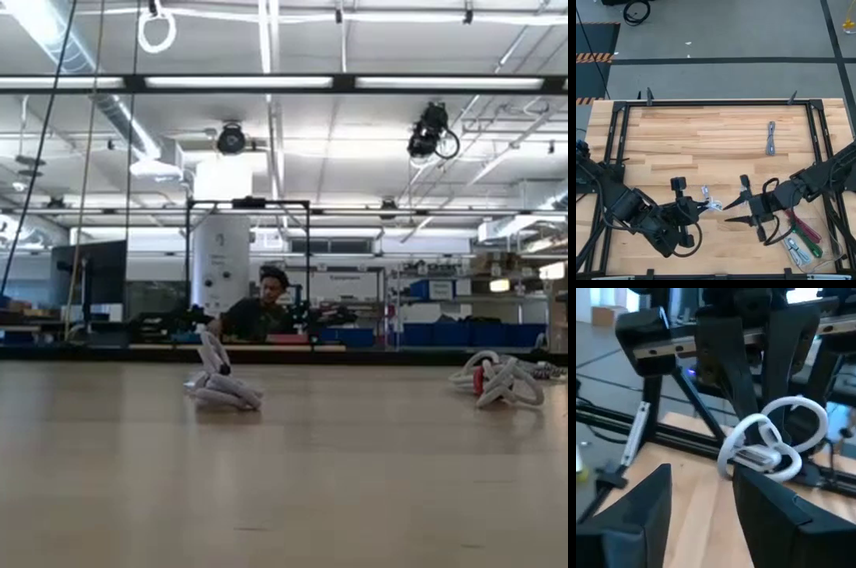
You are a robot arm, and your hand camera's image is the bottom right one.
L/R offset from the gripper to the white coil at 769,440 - Right by 0.04 meters.
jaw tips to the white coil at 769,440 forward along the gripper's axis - 0.04 meters.
